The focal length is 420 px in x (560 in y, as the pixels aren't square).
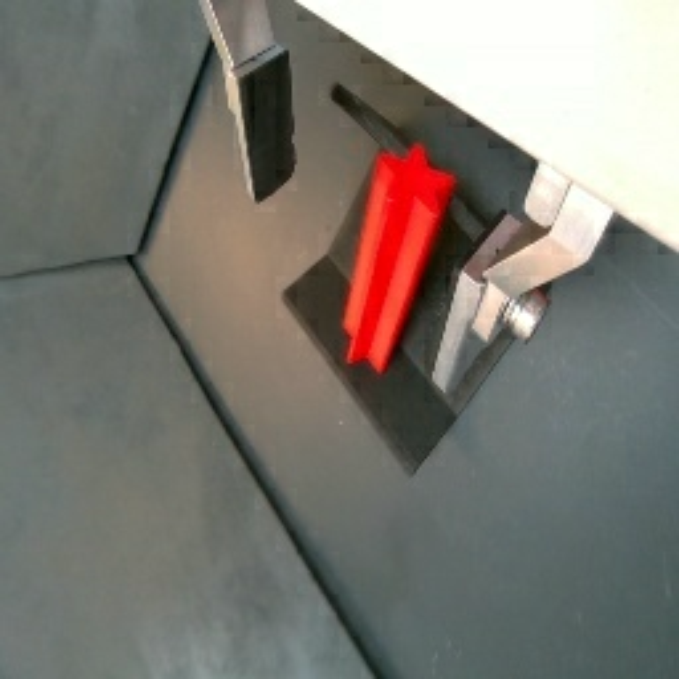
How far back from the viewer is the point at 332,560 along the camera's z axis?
1.033ft

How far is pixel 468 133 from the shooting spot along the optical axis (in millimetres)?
241

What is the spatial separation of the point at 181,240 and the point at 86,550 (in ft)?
0.675

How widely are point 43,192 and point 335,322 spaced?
0.980 feet

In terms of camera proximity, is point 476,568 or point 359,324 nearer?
point 359,324

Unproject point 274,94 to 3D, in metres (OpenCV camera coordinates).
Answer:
(-0.020, -0.064, 0.144)

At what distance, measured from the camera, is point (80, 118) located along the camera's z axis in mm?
348

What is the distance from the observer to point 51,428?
350mm

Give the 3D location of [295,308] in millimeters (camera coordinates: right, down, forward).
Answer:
(-23, -15, 269)

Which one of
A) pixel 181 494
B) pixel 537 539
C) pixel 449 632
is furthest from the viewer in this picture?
pixel 181 494

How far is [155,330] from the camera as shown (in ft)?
1.260

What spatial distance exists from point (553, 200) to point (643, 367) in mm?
166

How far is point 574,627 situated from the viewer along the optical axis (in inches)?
9.08

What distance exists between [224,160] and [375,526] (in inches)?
9.72

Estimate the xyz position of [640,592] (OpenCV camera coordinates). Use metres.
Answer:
(0.160, 0.099, 0.213)

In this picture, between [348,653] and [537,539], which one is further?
[348,653]

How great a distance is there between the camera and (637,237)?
20.3cm

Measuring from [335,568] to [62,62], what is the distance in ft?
1.217

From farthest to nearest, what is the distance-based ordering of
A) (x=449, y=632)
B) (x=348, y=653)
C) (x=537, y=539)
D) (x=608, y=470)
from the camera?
(x=348, y=653) → (x=449, y=632) → (x=537, y=539) → (x=608, y=470)

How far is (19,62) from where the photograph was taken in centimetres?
32.8

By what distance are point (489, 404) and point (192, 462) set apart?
0.234 m

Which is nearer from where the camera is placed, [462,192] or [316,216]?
[462,192]

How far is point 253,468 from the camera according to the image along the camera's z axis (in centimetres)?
35.0
